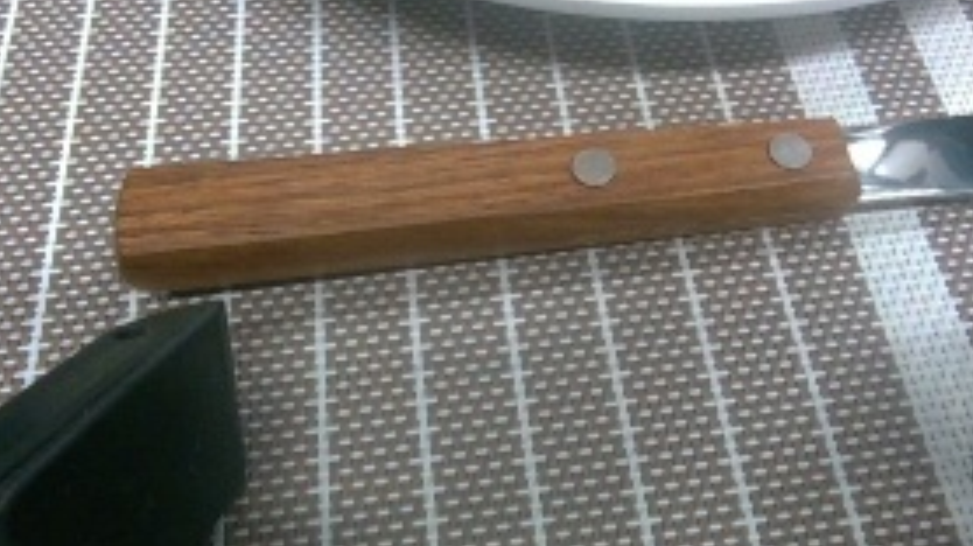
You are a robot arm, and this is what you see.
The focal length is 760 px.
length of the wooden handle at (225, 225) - 96mm
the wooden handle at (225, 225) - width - 14mm
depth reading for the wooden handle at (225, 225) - 94mm
